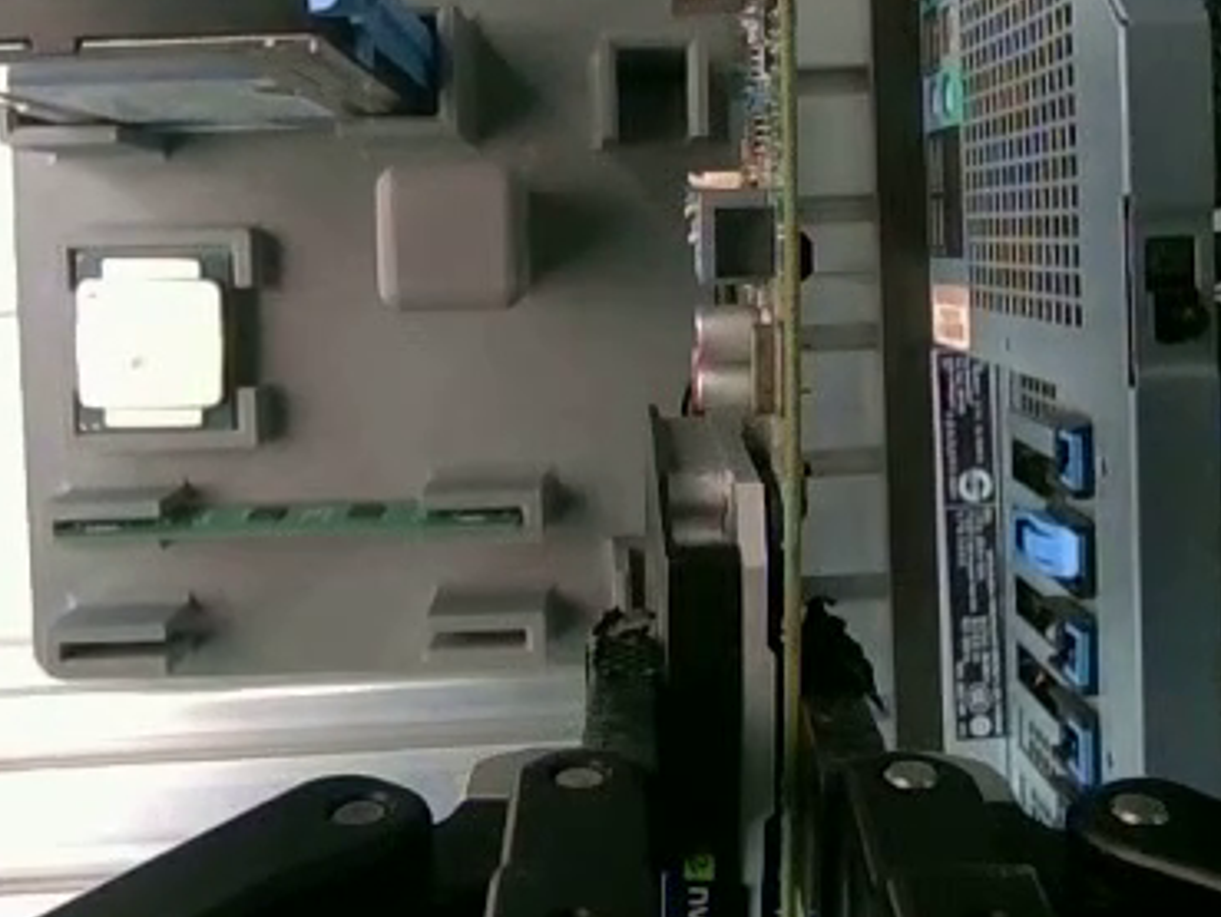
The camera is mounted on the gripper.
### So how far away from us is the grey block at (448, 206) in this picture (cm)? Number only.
26.0

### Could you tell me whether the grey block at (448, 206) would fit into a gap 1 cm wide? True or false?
False.

